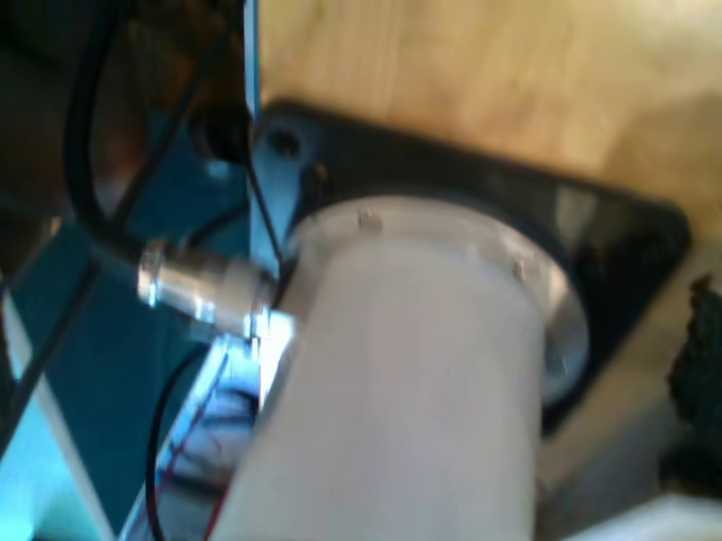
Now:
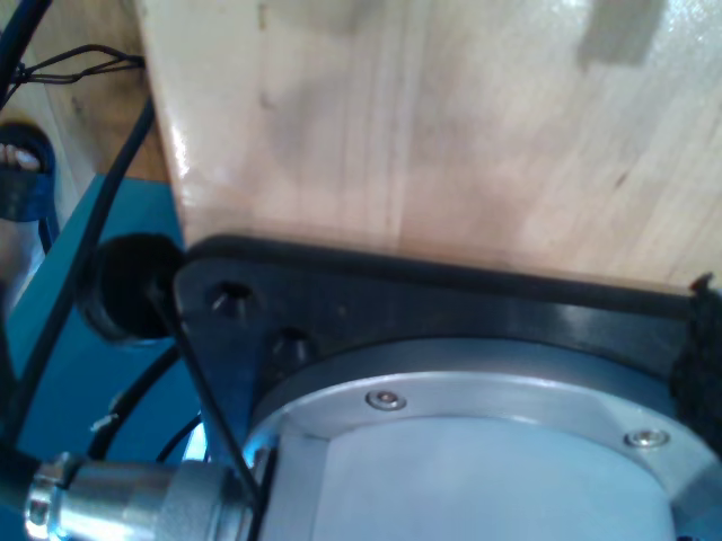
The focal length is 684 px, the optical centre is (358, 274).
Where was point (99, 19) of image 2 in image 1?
out of view
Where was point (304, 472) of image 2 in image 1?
[312, 258]
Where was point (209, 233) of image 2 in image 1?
[275, 99]
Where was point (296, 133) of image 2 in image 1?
[334, 36]
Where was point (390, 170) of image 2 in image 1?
[386, 66]
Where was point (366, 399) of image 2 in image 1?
[356, 216]
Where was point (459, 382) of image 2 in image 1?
[411, 205]
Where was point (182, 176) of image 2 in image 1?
[265, 58]
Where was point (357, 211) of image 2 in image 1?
[364, 92]
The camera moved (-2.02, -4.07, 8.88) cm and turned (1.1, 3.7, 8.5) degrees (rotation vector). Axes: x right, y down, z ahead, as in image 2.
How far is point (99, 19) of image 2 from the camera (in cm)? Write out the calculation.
Same point in image 1: out of view, so can't triangulate
Estimated depth ≈ 94.1 cm
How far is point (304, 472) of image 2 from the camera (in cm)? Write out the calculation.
Same point in image 1: (312, 258)
Lens distortion: small
Without the rotation = (312, 258) rotated by (-1.1, -3.7, -8.5) degrees = (267, 281)
Parallax in y = 281 - 472 = -191 px
Pixels from centre = 281 - 274 = 7 px
Depth = (focal length · move down - pixels from centre · move ahead) / parallax = (684 · (-4.07) - 7 · 8.88) / (-191) = (-2783.88 - 62.16) / (-191) = -2846.04 / (-191) = 14.9 cm
